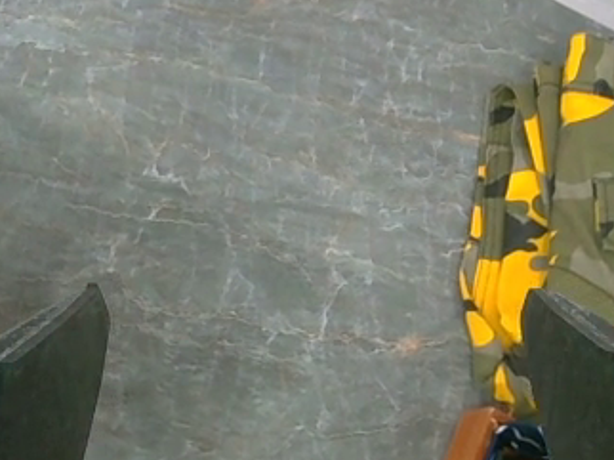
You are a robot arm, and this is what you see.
1. Is the spot at pixel <264, 340> or the spot at pixel <460, 113> the nearer one?
Going with the spot at pixel <264, 340>.
2. Please determine how far apart the spot at pixel <456, 210> and the spot at pixel <264, 340> are. (Unit: centimetres) No need to be exact.
It comes to 17 centimeters.
3. distance from camera to the spot at pixel <44, 41>? (Unit: centimetres) No need to be exact.
Close to 53 centimeters.
4. dist the spot at pixel <98, 254> to the spot at pixel <44, 41>? (Unit: centimetres) No need to be exact.
Estimated: 16 centimeters.
5. Estimate the camera's range to the spot at pixel <456, 210>. (Unit: centimetres) No need to be exact.
That's 55 centimeters.
6. What's the range from the camera to the spot at pixel <449, 195>? (Unit: centimetres) No need to be exact.
Roughly 56 centimeters.
7. Find the distance between the spot at pixel <384, 443> and the camera. (Unit: centimetres) No need to be exact.
Looks like 49 centimeters.
8. What's the distance from my viewpoint to the spot at pixel <98, 254>? (Unit: centimetres) No need to be exact.
Depth: 50 centimeters.
